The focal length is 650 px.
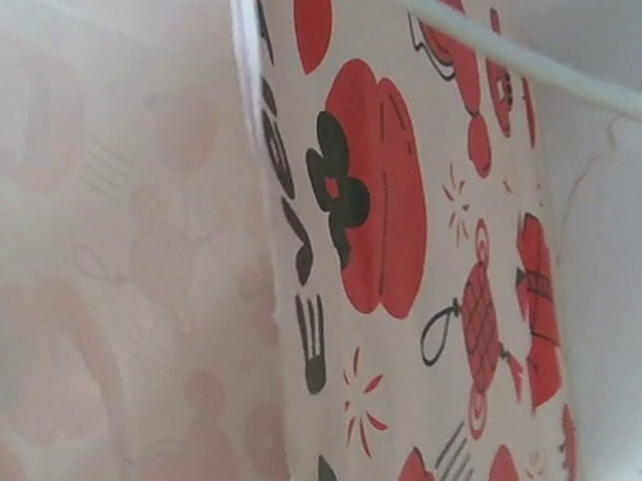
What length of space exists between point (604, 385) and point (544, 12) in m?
0.17

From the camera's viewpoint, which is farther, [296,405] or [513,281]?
[513,281]

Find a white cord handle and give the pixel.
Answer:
[506, 52]

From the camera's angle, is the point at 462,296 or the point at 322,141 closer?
the point at 322,141

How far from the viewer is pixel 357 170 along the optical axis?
13.0 cm

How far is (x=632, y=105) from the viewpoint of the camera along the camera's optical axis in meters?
0.29

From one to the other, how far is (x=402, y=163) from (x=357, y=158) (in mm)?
24

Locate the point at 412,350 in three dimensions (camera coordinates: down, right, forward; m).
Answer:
(0.023, 0.019, 0.140)

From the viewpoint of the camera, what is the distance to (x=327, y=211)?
114mm

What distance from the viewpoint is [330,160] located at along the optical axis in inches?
4.72

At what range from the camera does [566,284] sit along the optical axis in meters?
0.30

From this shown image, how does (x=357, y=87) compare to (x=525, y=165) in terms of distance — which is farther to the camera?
(x=525, y=165)

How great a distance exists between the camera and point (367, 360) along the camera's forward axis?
0.386ft

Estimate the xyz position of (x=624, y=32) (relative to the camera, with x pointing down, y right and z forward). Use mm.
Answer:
(-86, 125, 298)

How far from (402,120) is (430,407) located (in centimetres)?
6.6

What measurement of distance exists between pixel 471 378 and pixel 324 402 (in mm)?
86

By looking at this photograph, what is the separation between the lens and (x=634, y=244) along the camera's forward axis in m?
0.29

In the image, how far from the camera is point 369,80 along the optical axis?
5.64 inches
